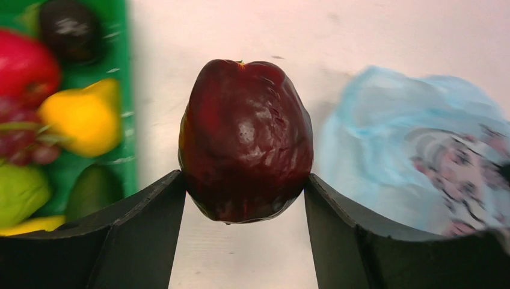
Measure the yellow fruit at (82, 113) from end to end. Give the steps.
Physical size: about 7.0 cm
Edges: (76, 89), (94, 156)
Size in pixels = sqrt((94 - 76)^2 + (156 - 89)^2) = 69 px
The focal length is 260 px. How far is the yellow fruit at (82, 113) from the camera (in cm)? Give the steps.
Depth = focal length * physical size / size in pixels = 260 * 7.0 / 69 = 26.4 cm
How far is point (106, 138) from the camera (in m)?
0.258
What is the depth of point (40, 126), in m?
0.235
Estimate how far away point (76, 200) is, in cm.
25.5
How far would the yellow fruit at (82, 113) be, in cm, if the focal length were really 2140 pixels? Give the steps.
Depth = focal length * physical size / size in pixels = 2140 * 7.0 / 69 = 217.1 cm
